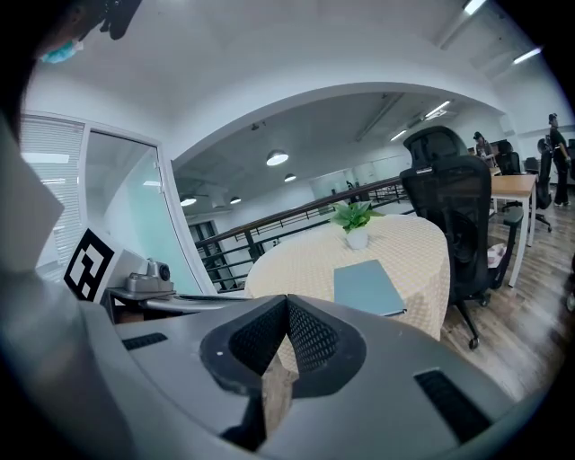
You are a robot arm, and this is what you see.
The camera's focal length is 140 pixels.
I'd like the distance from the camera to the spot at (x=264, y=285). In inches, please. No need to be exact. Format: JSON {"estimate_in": 20}
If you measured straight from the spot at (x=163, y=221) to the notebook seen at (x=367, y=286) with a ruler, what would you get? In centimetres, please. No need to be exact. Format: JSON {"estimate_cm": 194}
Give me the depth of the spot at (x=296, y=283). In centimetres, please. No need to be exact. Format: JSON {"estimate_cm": 45}
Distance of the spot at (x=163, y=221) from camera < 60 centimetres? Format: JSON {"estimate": false}
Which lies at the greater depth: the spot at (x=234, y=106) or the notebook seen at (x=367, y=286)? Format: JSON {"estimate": "spot at (x=234, y=106)"}
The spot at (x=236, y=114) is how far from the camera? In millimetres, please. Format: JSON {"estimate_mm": 1196}
